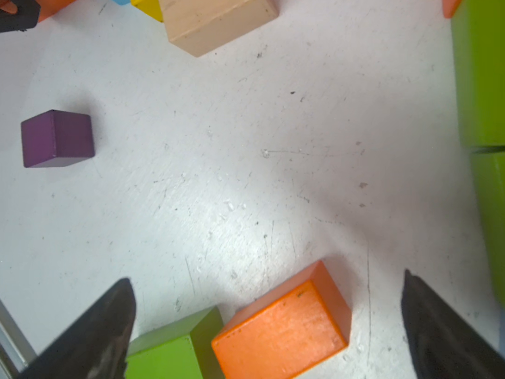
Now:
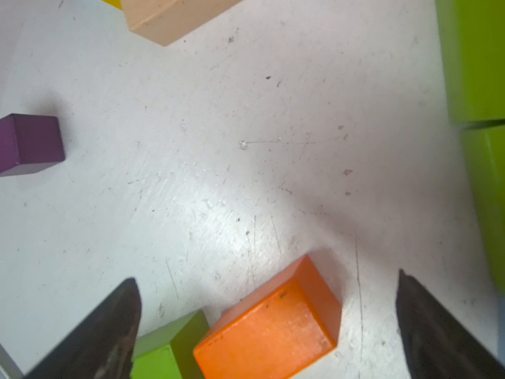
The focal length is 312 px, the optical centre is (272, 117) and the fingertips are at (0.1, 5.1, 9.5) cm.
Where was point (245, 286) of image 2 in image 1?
[260, 287]
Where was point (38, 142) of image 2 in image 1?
[73, 137]
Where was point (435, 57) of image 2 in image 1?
[449, 85]
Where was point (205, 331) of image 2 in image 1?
[221, 326]
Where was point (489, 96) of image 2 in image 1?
[498, 123]
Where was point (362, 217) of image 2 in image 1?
[375, 229]
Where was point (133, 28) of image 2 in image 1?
[172, 40]
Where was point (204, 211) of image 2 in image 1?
[225, 213]
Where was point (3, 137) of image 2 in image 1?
[42, 131]
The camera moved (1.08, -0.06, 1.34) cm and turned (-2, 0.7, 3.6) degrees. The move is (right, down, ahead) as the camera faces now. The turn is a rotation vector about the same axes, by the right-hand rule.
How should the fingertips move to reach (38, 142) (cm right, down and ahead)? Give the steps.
In image 1: (73, 137)
Lens distortion: small
With the camera's turn undone = (73, 137) rotated by (2, -0.7, -3.6) degrees = (69, 139)
Parallax in x = 69 − 38 = 31 px
Pixels from centre = 69 − 272 = -203 px
Depth = (focal length × move right − pixels from centre × move ahead) ÷ parallax = (312 × 1.08 − (-203) × 1.34) ÷ 31 = (336.96 − (-272.02)) ÷ 31 = 608.98 ÷ 31 = 19.6 cm
Right of the camera = (x − centre x) × depth ÷ focal length = (38 − 272) × 19.6 ÷ 312 = -14.7 cm
Down from the camera = (y − centre y) × depth ÷ focal length = (142 − 117) × 19.6 ÷ 312 = 1.6 cm
Offset = (right, down, depth) − fingertips = (-14.7, 1.6, 19.6) − (0.1, 5.1, 9.5) = (-14.8, -3.5, 10.1) cm
Between the fingers? no
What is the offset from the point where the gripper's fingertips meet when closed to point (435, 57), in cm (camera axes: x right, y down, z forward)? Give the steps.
In image 1: (449, 85)
Lens distortion: small
With the camera's turn undone = (449, 85) rotated by (2, -0.7, -3.6) degrees = (442, 63)
Parallax in x = 442 − 435 = 7 px, too small to triangulate
Estimated depth ≈ 14.6 cm
Right of the camera ≈ 7.7 cm
Down from the camera ≈ -2.6 cm
Offset = (right, down, depth) − fingertips = (7.7, -2.6, 14.6) − (0.1, 5.1, 9.5) = (7.6, -7.7, 5.1) cm
Between the fingers? no
